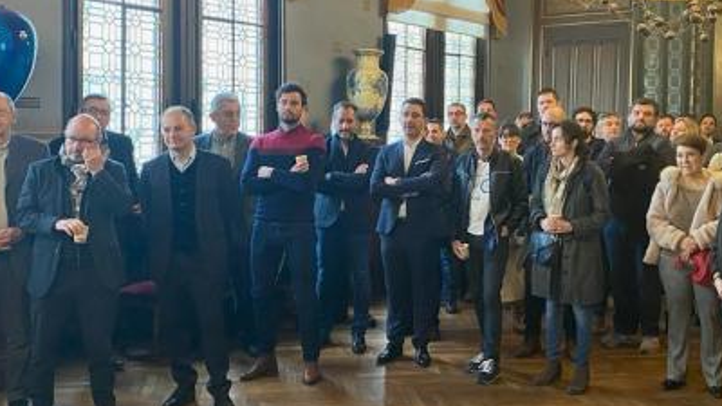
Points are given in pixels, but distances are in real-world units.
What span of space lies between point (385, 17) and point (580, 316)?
414 centimetres

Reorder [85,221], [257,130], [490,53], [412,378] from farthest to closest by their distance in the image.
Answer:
[490,53]
[257,130]
[412,378]
[85,221]

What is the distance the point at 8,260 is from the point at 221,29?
290cm

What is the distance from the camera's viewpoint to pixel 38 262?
4175 millimetres

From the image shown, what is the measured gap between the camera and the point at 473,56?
9.75 meters

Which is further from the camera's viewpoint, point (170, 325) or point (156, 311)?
point (156, 311)

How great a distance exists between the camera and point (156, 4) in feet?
21.0

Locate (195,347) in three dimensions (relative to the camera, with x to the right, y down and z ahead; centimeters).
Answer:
(-92, 81, 571)

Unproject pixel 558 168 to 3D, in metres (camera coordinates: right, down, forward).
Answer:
(0.94, -0.16, 4.75)

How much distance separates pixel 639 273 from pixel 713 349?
1.07 metres

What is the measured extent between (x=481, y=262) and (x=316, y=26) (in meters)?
2.85

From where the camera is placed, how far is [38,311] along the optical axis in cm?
417

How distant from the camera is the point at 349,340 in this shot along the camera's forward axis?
596 centimetres

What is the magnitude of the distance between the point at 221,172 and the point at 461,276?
119 inches

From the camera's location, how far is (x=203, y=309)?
442 cm

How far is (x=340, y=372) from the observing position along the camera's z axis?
204 inches

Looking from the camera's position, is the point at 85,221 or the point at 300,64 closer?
the point at 85,221

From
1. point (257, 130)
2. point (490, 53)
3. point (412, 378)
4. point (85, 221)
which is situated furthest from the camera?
point (490, 53)

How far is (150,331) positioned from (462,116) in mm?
2520

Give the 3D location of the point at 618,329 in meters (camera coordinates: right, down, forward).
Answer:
(1.49, 0.73, 5.75)

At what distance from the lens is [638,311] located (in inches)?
226

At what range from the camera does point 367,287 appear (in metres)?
5.79

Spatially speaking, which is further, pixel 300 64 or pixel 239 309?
pixel 300 64
